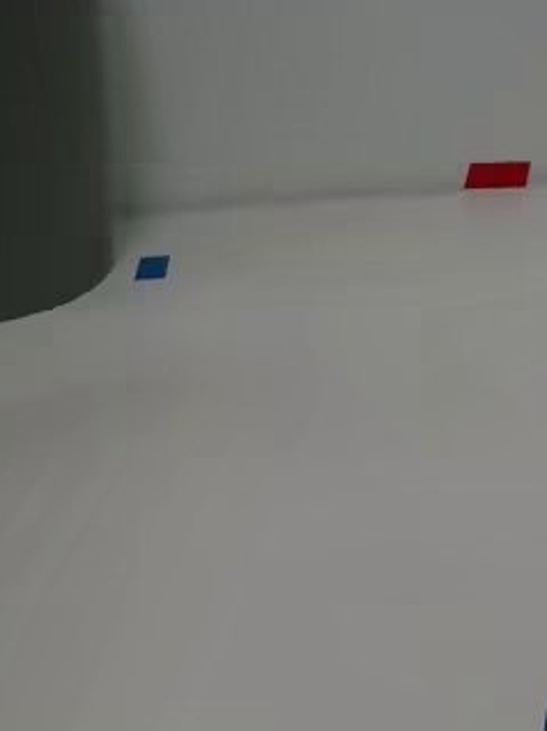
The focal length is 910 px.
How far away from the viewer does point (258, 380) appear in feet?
1.399

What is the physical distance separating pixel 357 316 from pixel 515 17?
26.4 cm

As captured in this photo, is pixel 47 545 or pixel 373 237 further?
pixel 373 237

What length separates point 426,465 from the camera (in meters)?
0.357

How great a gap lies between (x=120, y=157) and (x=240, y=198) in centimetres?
8.9

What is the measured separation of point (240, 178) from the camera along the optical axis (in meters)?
0.656

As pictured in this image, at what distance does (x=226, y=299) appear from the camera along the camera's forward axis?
512mm

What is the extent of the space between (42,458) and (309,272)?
0.745ft

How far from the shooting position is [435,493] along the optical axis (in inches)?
13.43

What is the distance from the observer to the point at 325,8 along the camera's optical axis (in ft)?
1.989

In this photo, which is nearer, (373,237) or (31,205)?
(31,205)

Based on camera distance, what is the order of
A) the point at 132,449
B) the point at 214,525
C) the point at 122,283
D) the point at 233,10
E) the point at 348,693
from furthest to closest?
the point at 233,10
the point at 122,283
the point at 132,449
the point at 214,525
the point at 348,693

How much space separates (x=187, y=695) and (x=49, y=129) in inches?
12.59

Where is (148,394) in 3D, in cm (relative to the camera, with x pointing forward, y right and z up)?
(42.0, -5.9, -1.4)

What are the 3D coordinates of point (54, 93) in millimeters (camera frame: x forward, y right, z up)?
(468, -112, 137)

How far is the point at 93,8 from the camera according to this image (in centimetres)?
48.5

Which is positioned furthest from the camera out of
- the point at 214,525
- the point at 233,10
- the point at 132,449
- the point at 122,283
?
the point at 233,10

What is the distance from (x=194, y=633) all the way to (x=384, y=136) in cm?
45.5

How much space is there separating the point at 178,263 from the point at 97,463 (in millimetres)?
224

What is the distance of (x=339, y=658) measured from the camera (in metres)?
0.267

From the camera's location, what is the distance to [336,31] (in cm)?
61.3

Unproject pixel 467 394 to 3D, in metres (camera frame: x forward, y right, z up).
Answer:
(0.407, 0.086, -0.014)

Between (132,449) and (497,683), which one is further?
(132,449)
